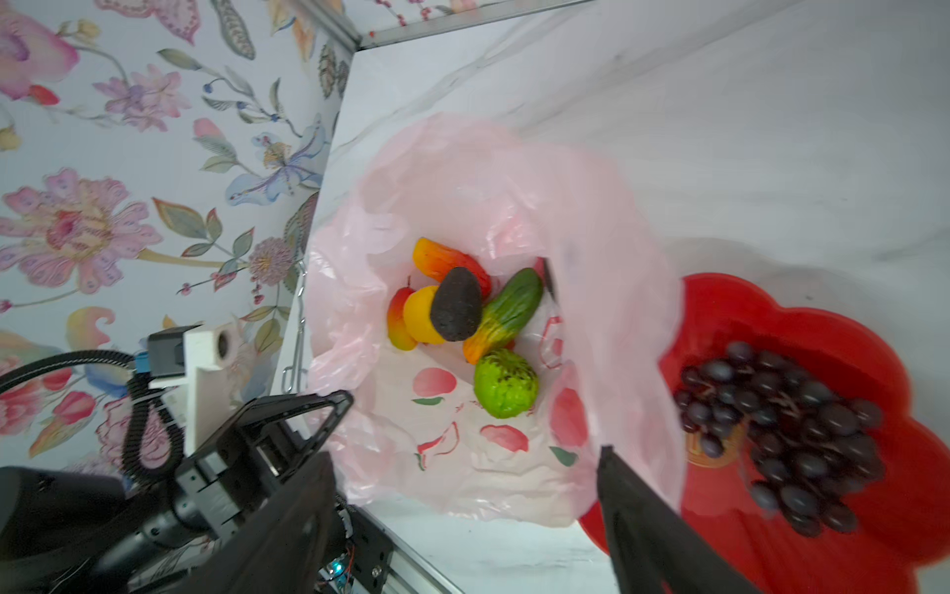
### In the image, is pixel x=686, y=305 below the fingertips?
No

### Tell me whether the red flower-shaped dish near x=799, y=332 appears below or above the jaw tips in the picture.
Above

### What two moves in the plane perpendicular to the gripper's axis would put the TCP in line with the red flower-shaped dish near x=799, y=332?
Right: 25.8cm / down: 5.8cm

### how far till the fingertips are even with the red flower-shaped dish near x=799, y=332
15.5cm

